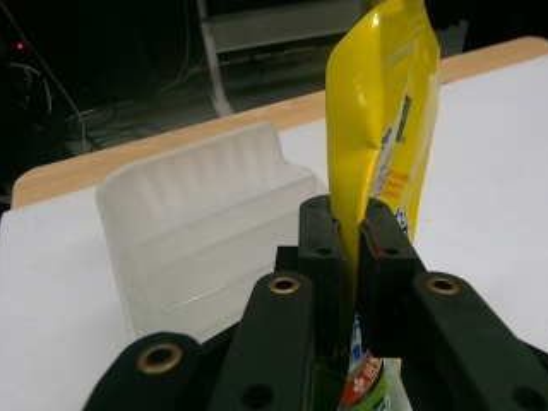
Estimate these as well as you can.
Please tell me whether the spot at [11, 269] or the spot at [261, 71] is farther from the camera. the spot at [261, 71]
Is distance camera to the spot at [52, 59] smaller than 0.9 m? no
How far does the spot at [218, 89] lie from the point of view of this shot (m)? roughly 1.51 m
